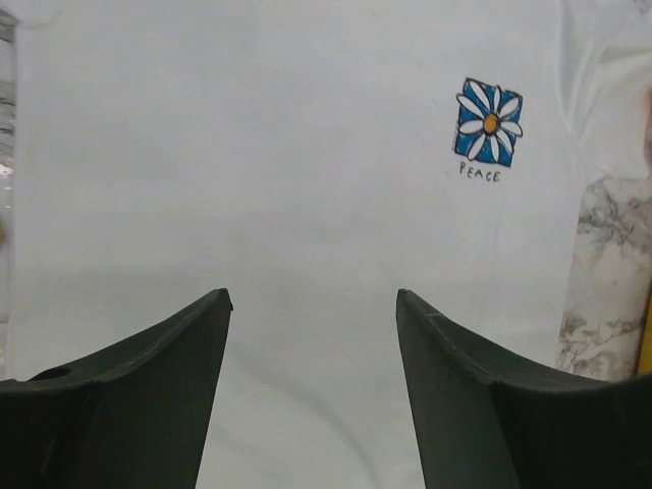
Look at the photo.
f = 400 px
From the camera's viewpoint, the closer of the emblem at (488,122) and the surface at (174,286) is the surface at (174,286).
Checking the surface at (592,95) against the surface at (84,314), the one with less depth is the surface at (84,314).
From the viewpoint of this photo, the surface at (356,395) is 33.1 centimetres away.
The depth of the surface at (73,38) is 22.4 centimetres.
Measured from the camera, the closer of the surface at (19,194) and the surface at (625,373) is the surface at (19,194).
